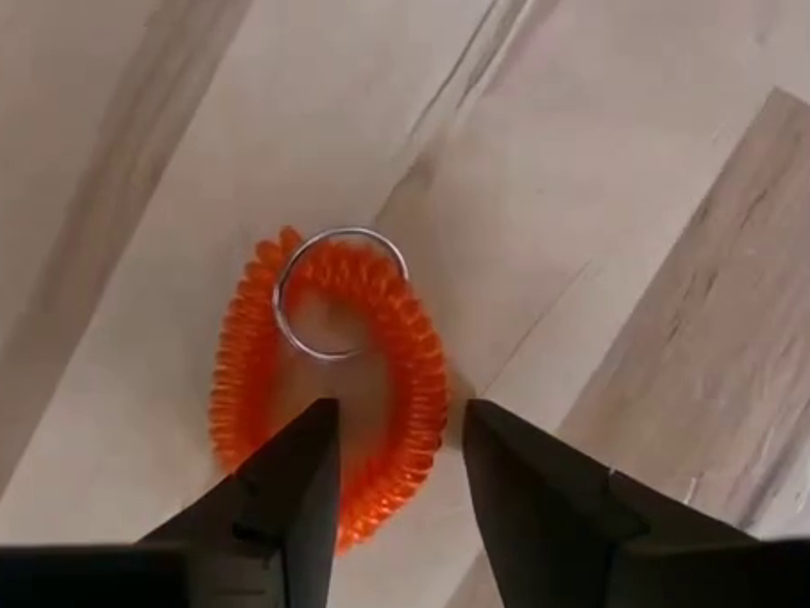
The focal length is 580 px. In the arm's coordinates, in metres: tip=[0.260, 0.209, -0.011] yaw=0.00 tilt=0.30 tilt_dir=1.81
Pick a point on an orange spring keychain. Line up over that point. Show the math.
Orange spring keychain: pixel (331, 385)
Going straight down, the gripper lands at: (410, 421)
Offset right in the picture ≈ -0.014 m
Offset up in the picture ≈ 0.007 m
Picture right, in the arm's axes = (cos(yaw), sin(yaw)) = (cos(0.00), sin(0.00)) = (1.000, 0.000)
Picture up, in the arm's axes = (-sin(yaw), cos(yaw)) = (0.000, 1.000)
Move = offset right × picture right + offset up × picture up = -0.014 × (1.000, 0.000) + 0.007 × (0.000, 1.000) = (-0.014, 0.007) m
New position = tip + move = (0.260, 0.209) + (-0.014, 0.007) = (0.246, 0.216) m
Distance to move = √((-0.014)² + 0.007²) = 0.016 m
Lined up before moving (within 0.02 m)? 0.016 < 0.02, so yes
